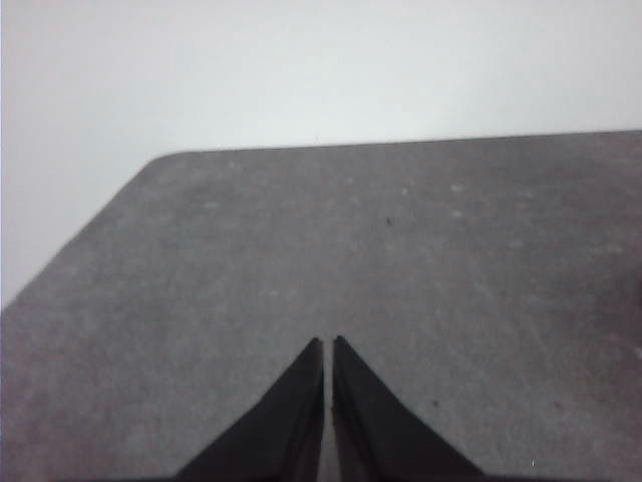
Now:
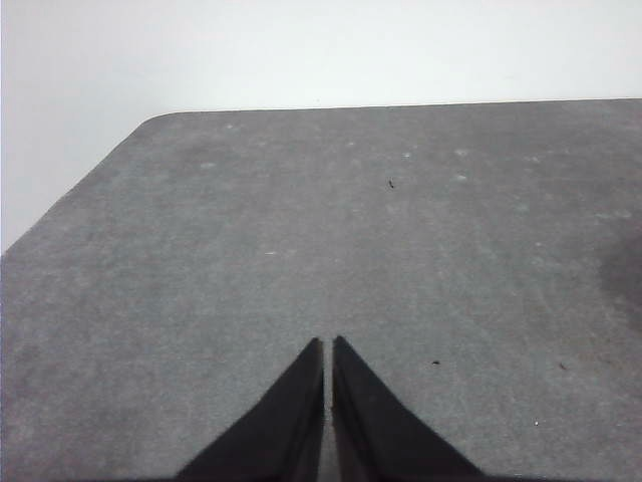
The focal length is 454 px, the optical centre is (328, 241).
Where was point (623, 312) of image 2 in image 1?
[616, 349]
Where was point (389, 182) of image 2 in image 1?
[387, 219]
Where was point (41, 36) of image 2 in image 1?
[51, 82]
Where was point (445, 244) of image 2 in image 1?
[442, 282]
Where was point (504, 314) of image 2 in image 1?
[500, 353]
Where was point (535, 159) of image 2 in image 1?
[528, 194]
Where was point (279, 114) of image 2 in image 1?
[280, 152]
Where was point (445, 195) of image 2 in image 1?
[442, 232]
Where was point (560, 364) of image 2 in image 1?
[555, 403]
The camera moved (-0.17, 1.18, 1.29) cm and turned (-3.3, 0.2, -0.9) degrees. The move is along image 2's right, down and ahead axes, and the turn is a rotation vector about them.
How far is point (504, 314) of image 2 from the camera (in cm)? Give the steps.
Match in image 1: (500, 353)
Lens distortion: small
Without the rotation = (500, 353) rotated by (3.3, -0.2, 0.9) degrees = (494, 328)
Shift in y = 328 - 314 = 14 px
Pixels from centre = 328 - 241 = 87 px
Depth = (focal length * move down - pixels from centre * move ahead) / shift = (454 * 1.18 - 87 * 1.29) / 14 = (535.72 - 112.23) / 14 = 423.49 / 14 = 30.2 cm
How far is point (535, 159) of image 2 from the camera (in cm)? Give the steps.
Match in image 1: (528, 194)
Lens distortion: small
Without the rotation = (528, 194) rotated by (3.3, -0.2, 0.9) degrees = (529, 171)
Shift in y = 171 - 159 = 12 px
Pixels from centre = 171 - 241 = -70 px
Depth = (focal length * move down - pixels from centre * move ahead) / shift = (454 * 1.18 - (-70) * 1.29) / 12 = (535.72 - (-90.3)) / 12 = 626.02 / 12 = 52.2 cm
